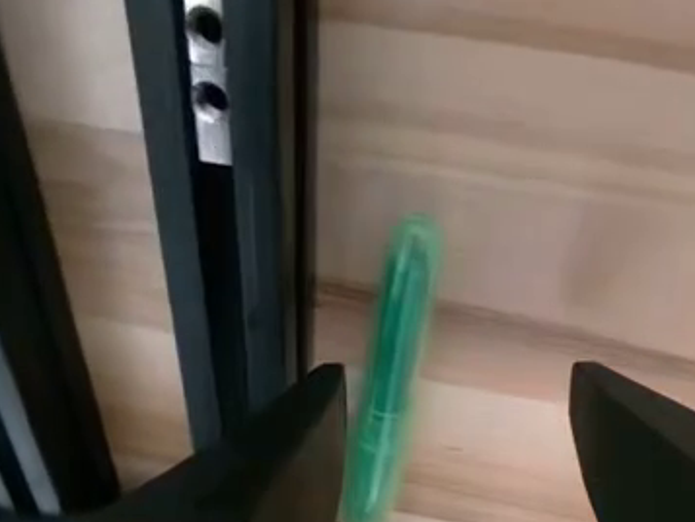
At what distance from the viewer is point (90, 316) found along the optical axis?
0.144m

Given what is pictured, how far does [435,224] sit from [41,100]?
0.238 feet

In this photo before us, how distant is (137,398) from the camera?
155mm

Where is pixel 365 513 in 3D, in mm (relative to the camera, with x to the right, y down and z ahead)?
(4, 58, 142)

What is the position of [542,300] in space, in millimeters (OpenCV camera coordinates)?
(36, 7, 114)

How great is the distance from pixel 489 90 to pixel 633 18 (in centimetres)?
2.2

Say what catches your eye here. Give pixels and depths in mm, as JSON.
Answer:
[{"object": "dark frame rail", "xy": [234, 203], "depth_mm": 101}, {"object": "green marker", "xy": [384, 382], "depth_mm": 121}]

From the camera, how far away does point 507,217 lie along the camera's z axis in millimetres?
107

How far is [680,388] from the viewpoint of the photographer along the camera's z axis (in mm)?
118

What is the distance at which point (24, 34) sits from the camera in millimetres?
110

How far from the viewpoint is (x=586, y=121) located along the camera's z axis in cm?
9.5

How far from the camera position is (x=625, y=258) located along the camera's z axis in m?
0.106

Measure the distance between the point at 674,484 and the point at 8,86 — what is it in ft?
0.397

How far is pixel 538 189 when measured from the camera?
0.103m

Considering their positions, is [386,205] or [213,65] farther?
[386,205]

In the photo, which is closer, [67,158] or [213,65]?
[213,65]

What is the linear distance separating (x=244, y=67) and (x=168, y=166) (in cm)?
2.1
